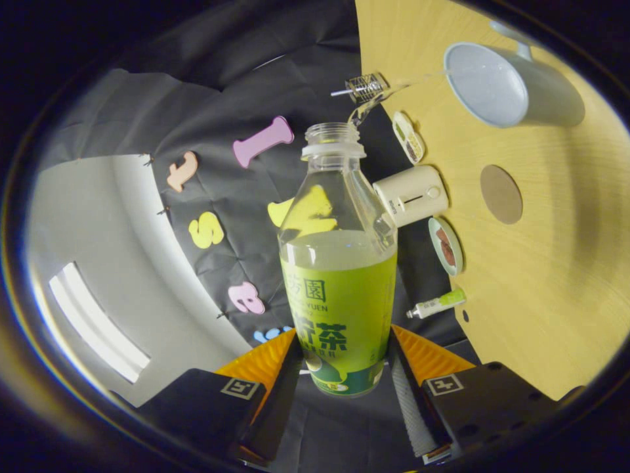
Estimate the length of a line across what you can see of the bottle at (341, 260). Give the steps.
Actual size ≈ 5.2 cm
Edge pixels: (281, 260), (396, 260)
Size in pixels = 396 - 281 = 115 px
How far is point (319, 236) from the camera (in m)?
0.086
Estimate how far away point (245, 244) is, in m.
0.911
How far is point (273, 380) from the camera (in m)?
0.071
